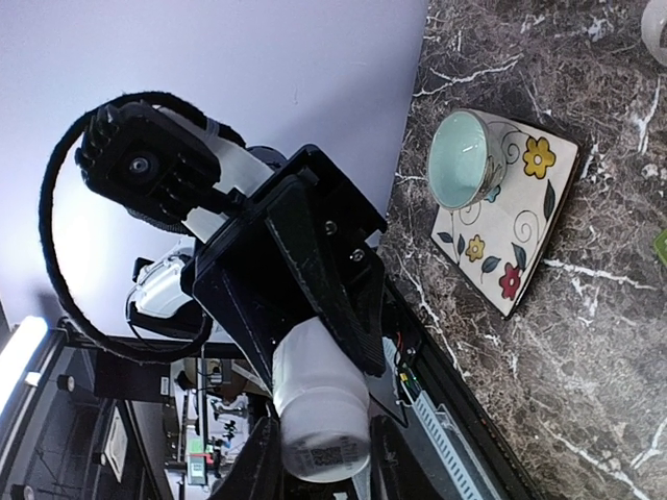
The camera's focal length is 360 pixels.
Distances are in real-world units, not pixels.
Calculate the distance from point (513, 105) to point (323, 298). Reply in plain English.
It comes to 39.7 cm.
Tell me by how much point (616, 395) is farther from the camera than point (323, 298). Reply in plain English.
Close to 10.1 cm.
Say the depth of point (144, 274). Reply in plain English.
42.2 cm from the camera.
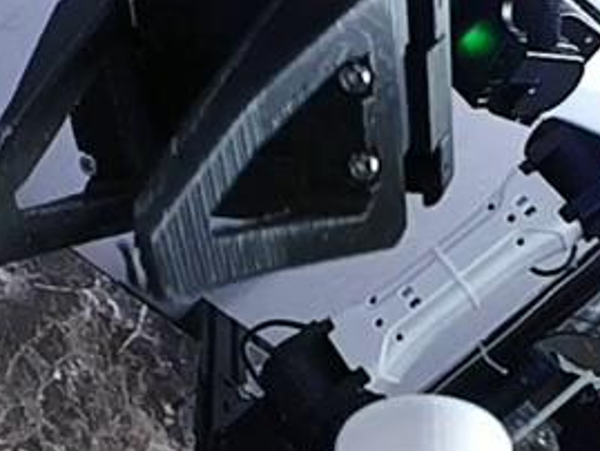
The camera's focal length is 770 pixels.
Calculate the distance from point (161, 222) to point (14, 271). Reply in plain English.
It comes to 50.7 cm.
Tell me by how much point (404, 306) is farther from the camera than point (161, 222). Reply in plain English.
Close to 41.5 cm.
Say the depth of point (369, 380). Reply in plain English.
54.4 cm from the camera.
